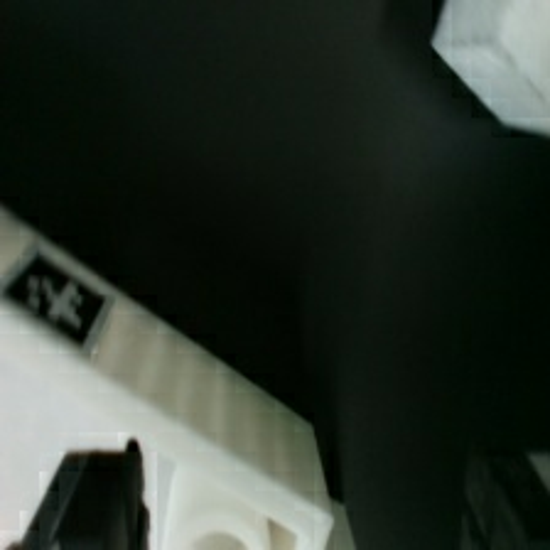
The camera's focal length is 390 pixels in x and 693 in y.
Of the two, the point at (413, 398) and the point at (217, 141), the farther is the point at (413, 398).
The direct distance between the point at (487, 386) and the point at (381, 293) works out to two inches.
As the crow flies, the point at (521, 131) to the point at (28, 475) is seven inches.
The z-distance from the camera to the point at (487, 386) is six inches.
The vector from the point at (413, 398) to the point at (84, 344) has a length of four inches.
